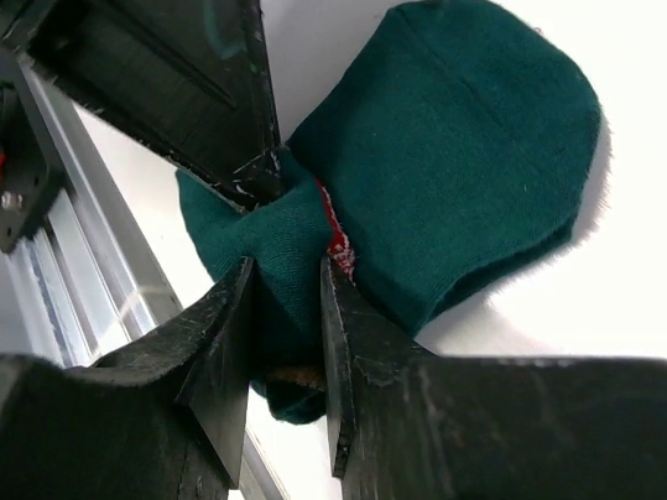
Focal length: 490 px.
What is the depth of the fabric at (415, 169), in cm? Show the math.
True size ~ 9.8 cm
Edges: (262, 277), (570, 61)
Apparent size = sqrt((570 - 262)**2 + (277 - 61)**2) = 376 px
Depth = focal length * true size / apparent size = 490 * 9.8 / 376 = 12.8 cm
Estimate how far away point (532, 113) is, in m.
0.124
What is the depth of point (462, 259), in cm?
12.9
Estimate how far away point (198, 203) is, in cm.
15.9
